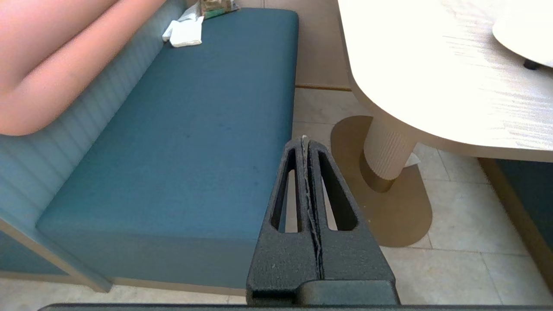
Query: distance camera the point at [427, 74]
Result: The camera is separated from the point at [427, 74] by 44.6 cm.
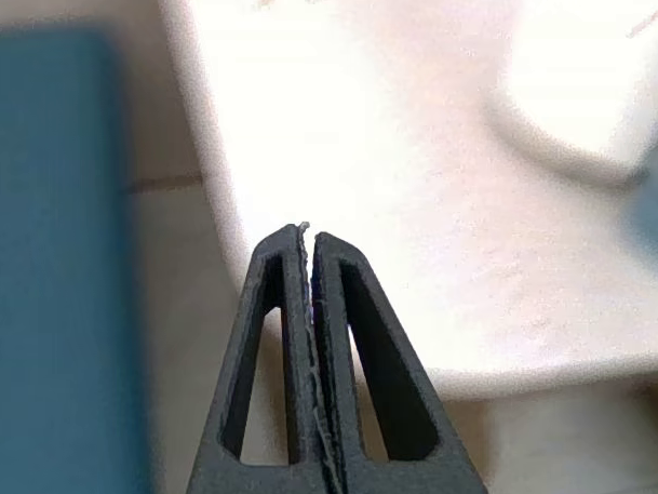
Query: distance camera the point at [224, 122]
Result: The camera is separated from the point at [224, 122] by 62.3 cm.
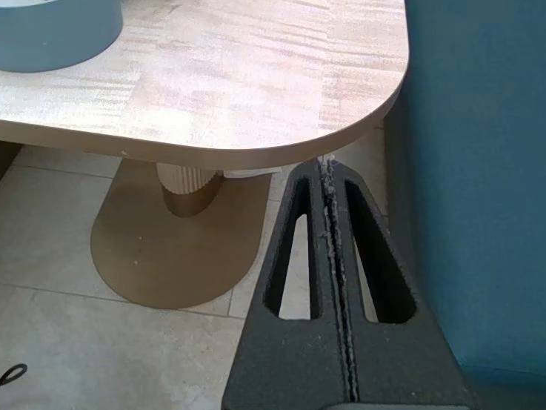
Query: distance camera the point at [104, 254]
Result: The camera is separated from the point at [104, 254] by 105.5 cm.
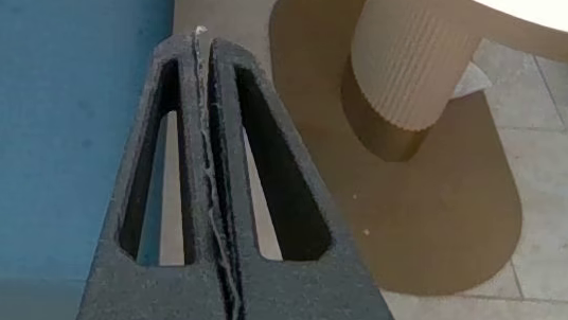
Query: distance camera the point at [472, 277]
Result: The camera is separated from the point at [472, 277] by 111.1 cm.
